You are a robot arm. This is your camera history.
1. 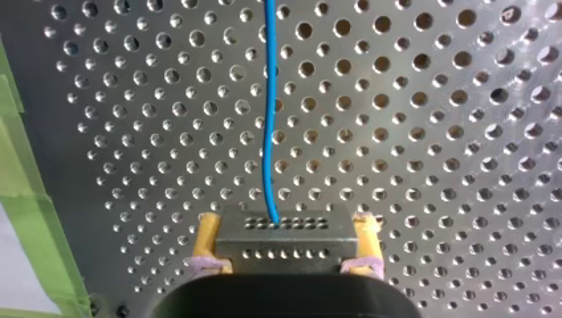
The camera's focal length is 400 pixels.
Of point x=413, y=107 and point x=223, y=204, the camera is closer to point x=413, y=107.
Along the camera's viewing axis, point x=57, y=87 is 0.251m out.
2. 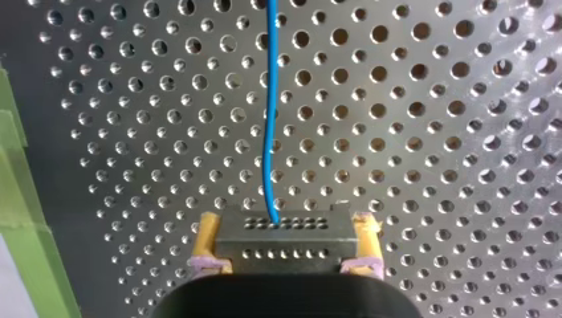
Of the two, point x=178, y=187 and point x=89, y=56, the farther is point x=178, y=187.
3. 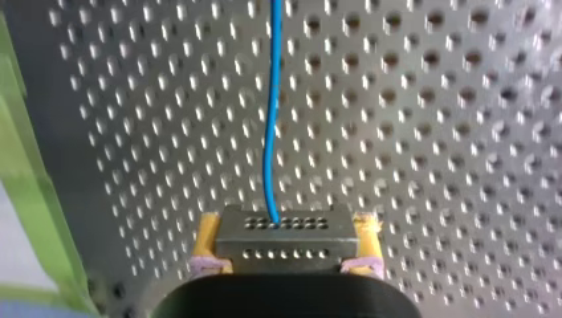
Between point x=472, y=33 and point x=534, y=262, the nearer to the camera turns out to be point x=472, y=33.
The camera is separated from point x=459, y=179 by 0.234m.
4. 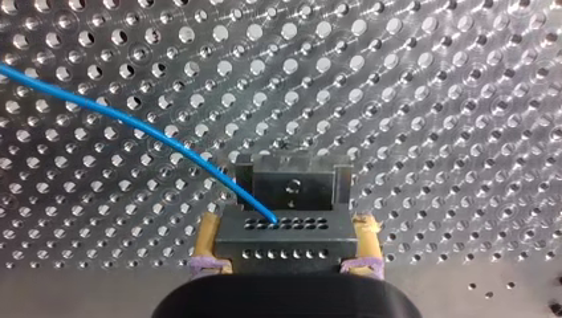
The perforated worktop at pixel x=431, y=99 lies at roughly 0.251m from the camera.
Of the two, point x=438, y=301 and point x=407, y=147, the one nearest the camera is point x=407, y=147.
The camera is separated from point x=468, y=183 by 0.277m.
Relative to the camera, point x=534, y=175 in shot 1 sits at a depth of 0.228m.
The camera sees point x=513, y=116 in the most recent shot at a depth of 0.256m.
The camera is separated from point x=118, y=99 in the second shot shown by 0.242m.
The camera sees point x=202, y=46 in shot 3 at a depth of 0.224m.
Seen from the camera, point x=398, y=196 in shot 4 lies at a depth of 0.283m.
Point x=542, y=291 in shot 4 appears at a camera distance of 0.323m.
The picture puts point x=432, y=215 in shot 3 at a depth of 0.250m.
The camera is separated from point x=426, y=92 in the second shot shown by 0.211m.
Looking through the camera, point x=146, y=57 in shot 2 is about 0.228m away.
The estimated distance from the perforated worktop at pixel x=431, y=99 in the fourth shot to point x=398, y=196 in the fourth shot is 0.071m.
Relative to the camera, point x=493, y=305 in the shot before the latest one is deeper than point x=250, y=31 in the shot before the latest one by 0.059m.
